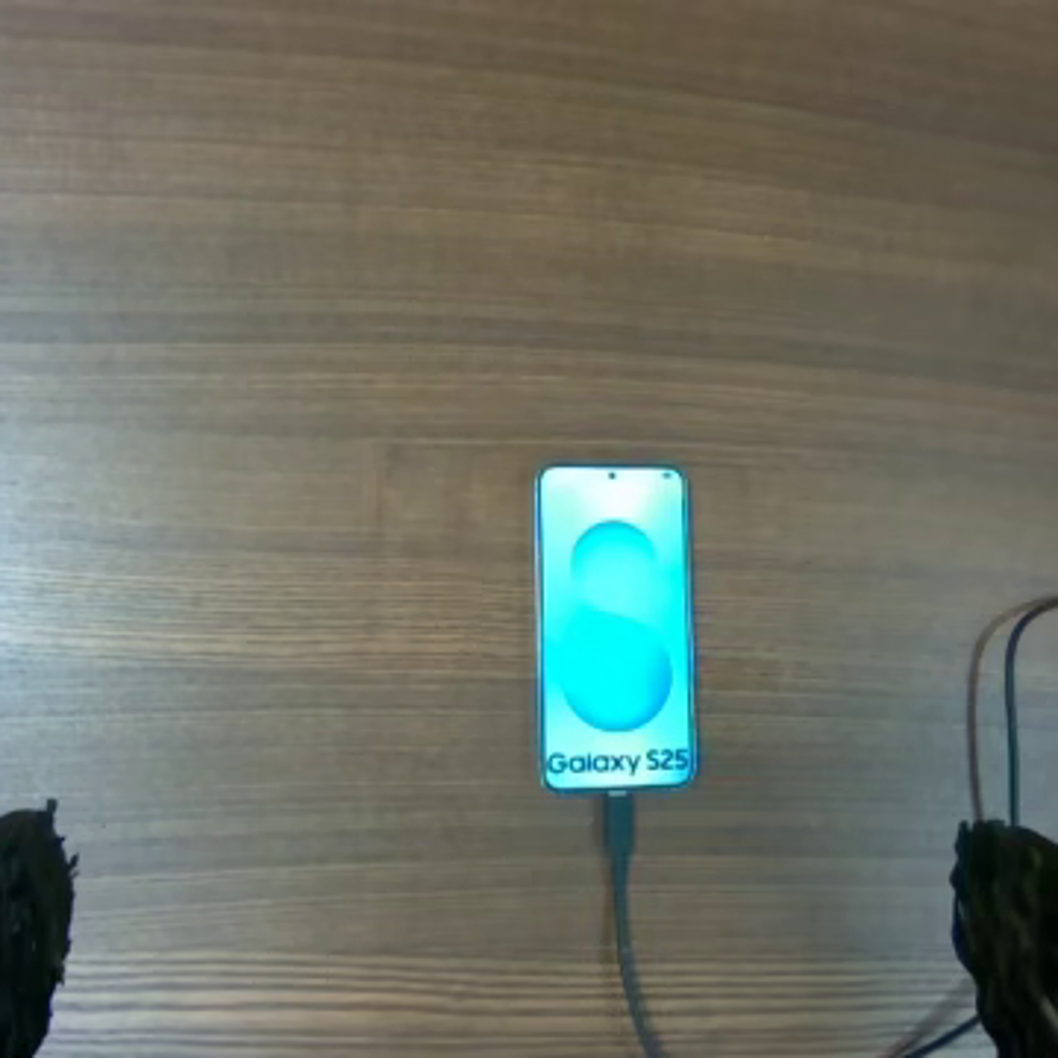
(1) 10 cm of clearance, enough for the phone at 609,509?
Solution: yes
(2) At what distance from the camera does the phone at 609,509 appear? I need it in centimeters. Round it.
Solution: about 44 cm
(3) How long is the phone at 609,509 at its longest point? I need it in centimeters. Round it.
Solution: about 14 cm
